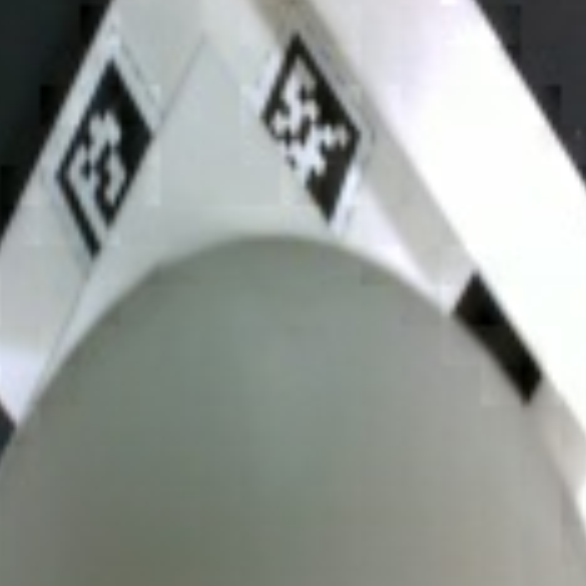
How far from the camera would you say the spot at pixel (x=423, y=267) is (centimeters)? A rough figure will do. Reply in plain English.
The distance between the lens and the spot at pixel (x=423, y=267) is 18 centimeters.

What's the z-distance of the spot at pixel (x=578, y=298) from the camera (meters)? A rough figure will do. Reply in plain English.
The camera is separated from the spot at pixel (x=578, y=298) by 0.17 meters.

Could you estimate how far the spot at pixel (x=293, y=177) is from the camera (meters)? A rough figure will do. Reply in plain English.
The spot at pixel (x=293, y=177) sits 0.13 meters from the camera.

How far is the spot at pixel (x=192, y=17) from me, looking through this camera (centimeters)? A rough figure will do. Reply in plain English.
Along the camera's viewing axis, the spot at pixel (x=192, y=17) is 16 centimeters out.

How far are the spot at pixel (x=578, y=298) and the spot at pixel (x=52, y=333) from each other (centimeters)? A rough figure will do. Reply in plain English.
Measured in 3D, the distance from the spot at pixel (x=578, y=298) to the spot at pixel (x=52, y=333) is 11 centimeters.

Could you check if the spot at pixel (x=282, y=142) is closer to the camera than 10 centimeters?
no

